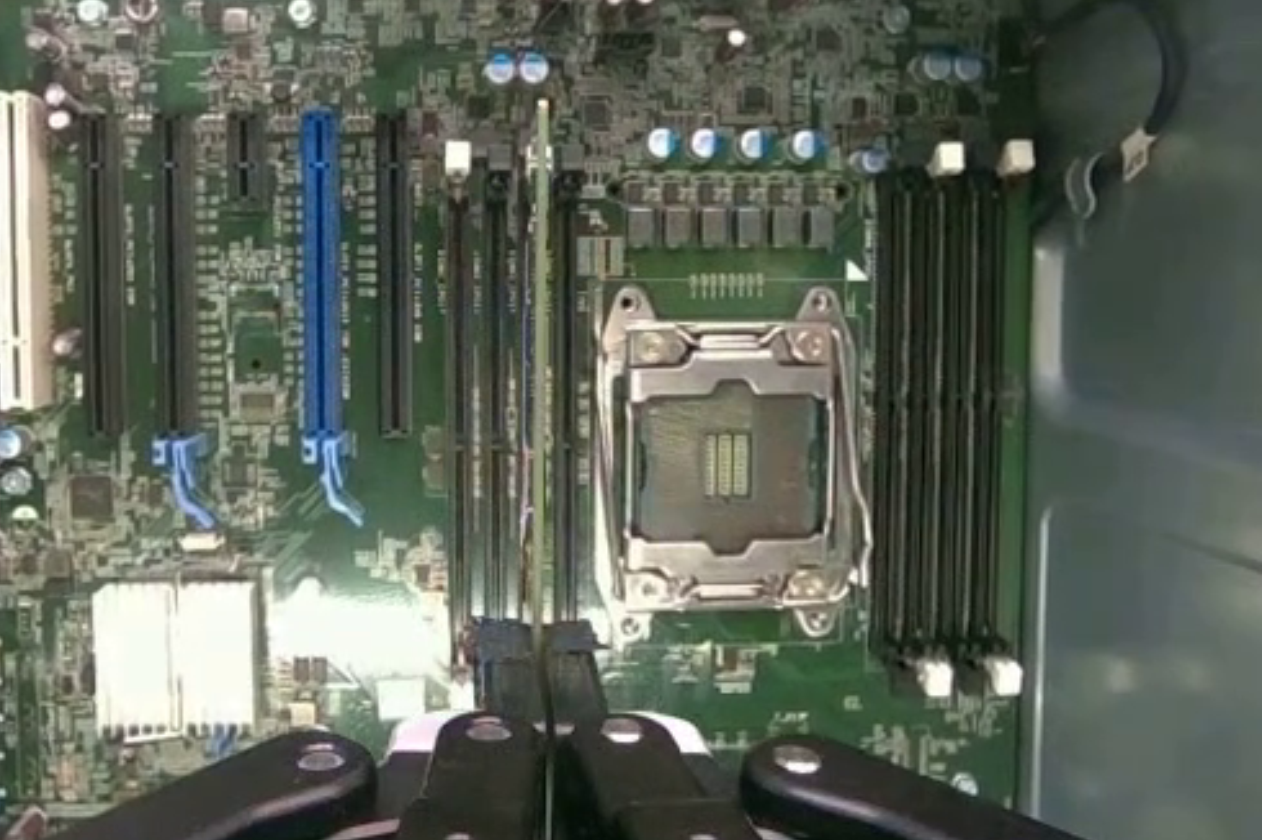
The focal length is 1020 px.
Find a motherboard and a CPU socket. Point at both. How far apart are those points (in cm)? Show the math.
Motherboard: pixel (377, 315), depth ≈ 29.2 cm
CPU socket: pixel (732, 503), depth ≈ 29.6 cm
Difference across the image ≈ 11.7 cm
Depth difference = 29.6 - 29.2 = 0.4 cm
Total distance = √(difference across the image² + depth difference²) = √(11.7² + 0.4²) = 11.7 cm
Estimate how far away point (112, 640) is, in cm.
28.4
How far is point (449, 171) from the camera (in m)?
0.274
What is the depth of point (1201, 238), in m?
0.232
